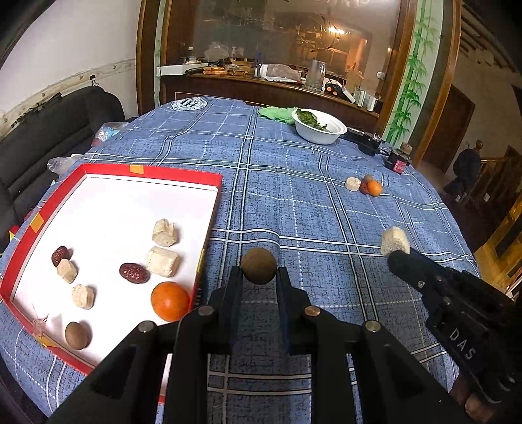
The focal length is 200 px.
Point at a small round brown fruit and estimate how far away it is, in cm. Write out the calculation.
Location: (258, 262)
Opposite edges: (246, 253), (272, 279)
Size in the image = √((272 - 246)² + (279 - 253)²) = 37 px
True size ≈ 2.2 cm
Depth = focal length · true size / size in the image = 200 · 2.2 / 37 = 11.9 cm
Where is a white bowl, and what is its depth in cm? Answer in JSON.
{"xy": [316, 136], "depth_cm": 41.7}
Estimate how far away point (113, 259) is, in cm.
16.2
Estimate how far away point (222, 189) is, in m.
0.27
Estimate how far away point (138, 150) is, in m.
0.31
